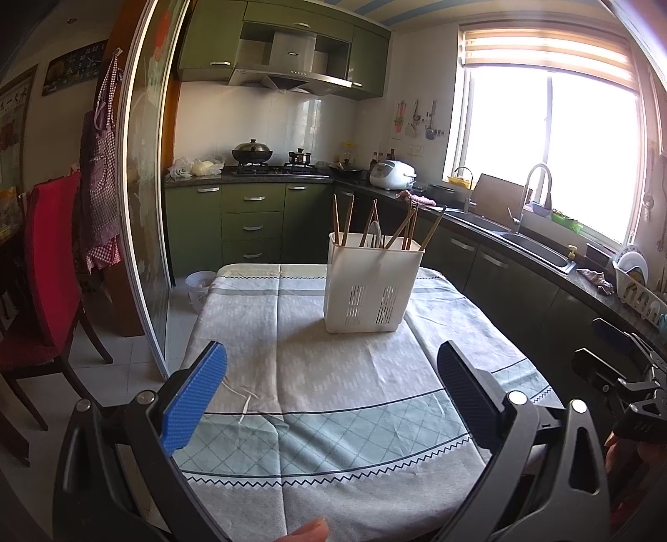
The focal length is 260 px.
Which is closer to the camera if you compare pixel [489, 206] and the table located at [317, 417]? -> table located at [317, 417]
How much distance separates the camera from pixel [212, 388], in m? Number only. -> 0.094
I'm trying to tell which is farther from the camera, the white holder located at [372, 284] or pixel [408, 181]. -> pixel [408, 181]
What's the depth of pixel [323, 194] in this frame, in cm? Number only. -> 194.1
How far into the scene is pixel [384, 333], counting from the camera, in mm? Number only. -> 439
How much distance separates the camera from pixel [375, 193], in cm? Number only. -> 151.5
